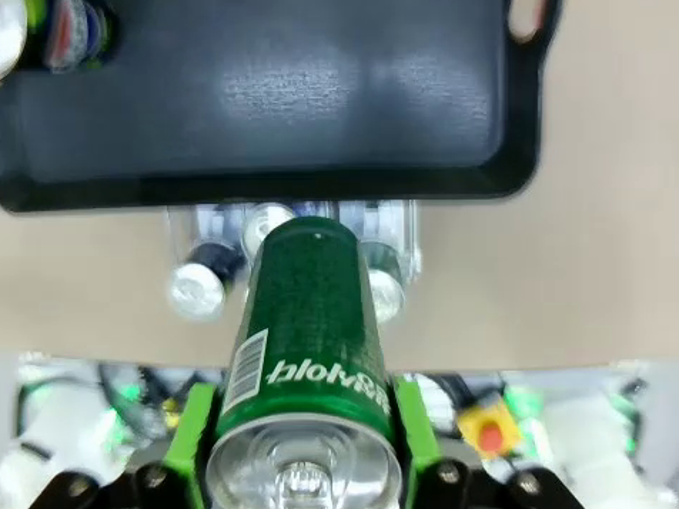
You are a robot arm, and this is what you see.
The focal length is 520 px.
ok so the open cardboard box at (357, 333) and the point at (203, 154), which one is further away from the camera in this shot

no open cardboard box in this image

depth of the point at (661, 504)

roughly 495 mm

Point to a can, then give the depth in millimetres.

(307, 364), 121 mm

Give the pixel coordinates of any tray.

(258, 76)

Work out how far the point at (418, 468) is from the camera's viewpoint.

roughly 99 mm

